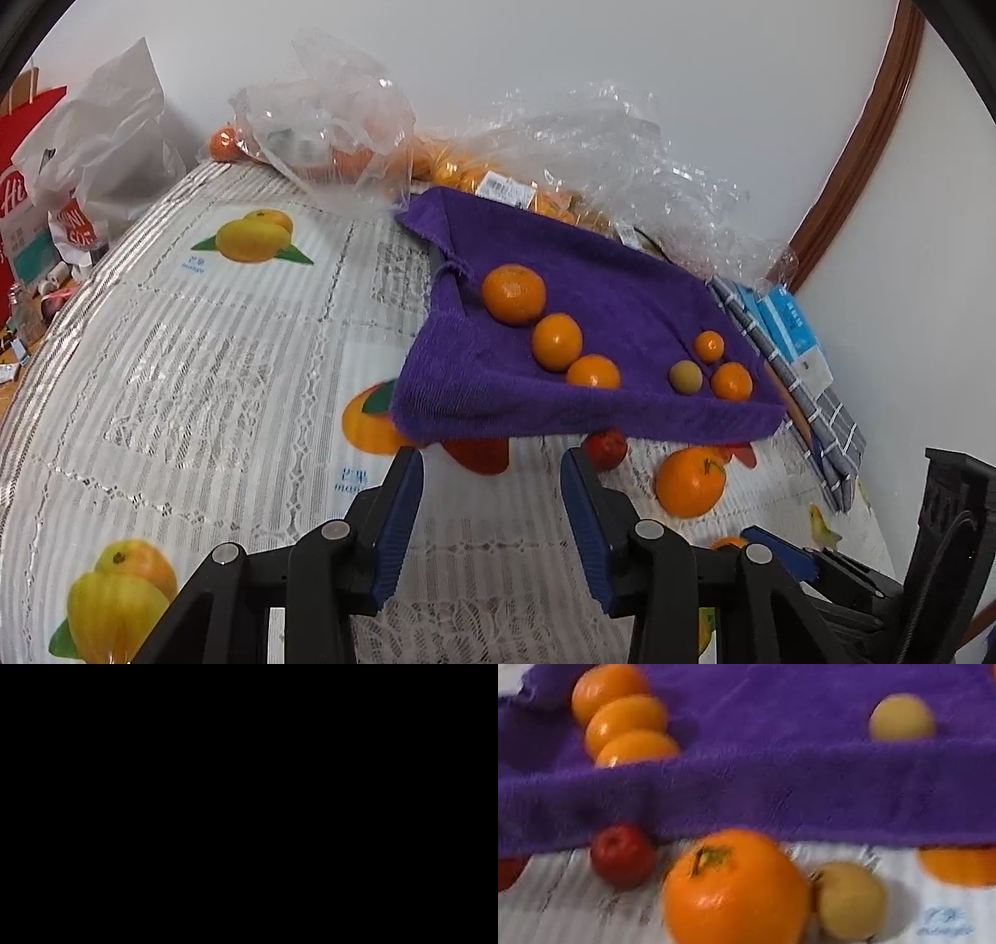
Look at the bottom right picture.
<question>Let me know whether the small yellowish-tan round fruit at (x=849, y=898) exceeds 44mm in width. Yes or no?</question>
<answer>no</answer>
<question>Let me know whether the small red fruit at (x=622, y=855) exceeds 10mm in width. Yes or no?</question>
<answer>yes</answer>
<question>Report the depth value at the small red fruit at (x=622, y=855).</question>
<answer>19cm</answer>
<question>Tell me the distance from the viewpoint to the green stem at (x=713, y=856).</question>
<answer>15cm</answer>
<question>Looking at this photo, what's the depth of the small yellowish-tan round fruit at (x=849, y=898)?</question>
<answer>15cm</answer>
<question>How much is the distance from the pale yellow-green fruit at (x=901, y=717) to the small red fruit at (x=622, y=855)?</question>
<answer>12cm</answer>
